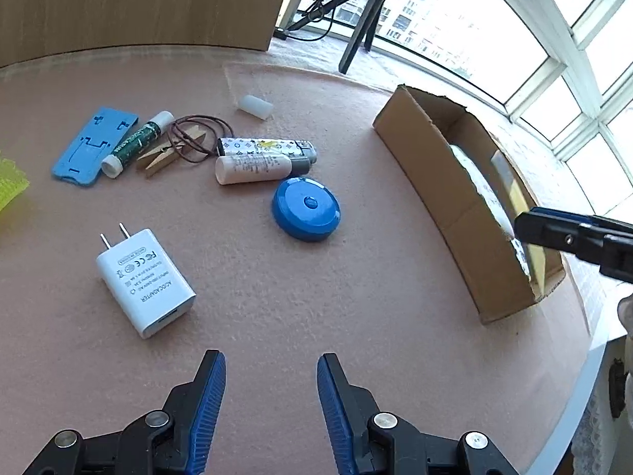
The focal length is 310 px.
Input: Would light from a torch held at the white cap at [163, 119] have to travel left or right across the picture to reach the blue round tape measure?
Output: Right
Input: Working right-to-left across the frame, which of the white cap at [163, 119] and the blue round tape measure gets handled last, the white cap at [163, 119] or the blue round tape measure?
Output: The white cap
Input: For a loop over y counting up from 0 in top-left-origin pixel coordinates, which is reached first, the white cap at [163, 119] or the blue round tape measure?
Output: The white cap
